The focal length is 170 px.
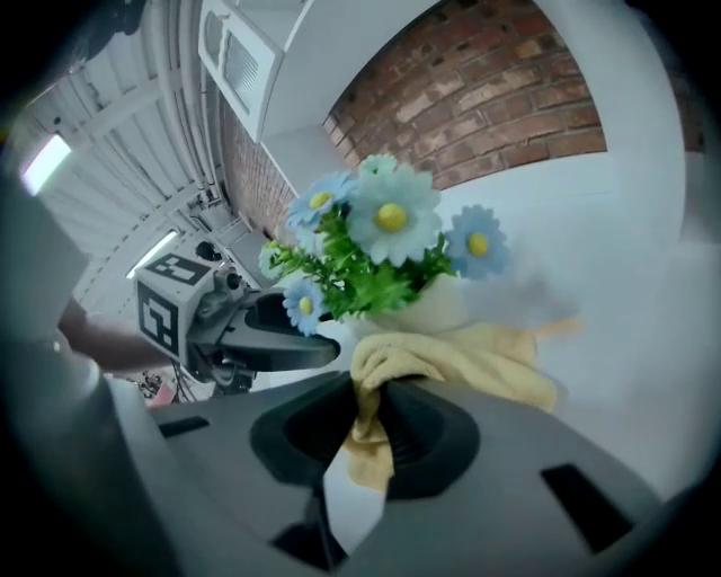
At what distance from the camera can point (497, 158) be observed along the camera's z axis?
31.1cm

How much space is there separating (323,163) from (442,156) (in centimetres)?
38.4

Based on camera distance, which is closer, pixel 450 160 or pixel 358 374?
pixel 358 374

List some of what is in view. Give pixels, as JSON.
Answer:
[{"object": "yellow cloth", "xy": [456, 356]}, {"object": "pot", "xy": [437, 302]}]

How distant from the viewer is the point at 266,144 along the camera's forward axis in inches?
15.38

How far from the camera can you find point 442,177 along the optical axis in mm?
451

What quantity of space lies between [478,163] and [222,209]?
4118 millimetres

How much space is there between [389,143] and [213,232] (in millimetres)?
4383

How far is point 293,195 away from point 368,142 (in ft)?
2.660

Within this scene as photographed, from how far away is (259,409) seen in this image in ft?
0.163

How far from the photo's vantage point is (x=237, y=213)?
272.2 cm

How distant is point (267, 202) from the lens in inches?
58.74

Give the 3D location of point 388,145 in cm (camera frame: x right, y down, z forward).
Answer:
(7.7, -48.1, 48.2)

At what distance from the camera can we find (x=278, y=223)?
5.517 feet

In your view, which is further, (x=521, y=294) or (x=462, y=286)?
(x=462, y=286)

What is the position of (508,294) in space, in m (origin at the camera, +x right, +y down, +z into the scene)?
(0.157, 0.009, 0.154)

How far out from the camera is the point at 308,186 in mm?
479

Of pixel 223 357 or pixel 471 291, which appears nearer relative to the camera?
pixel 223 357
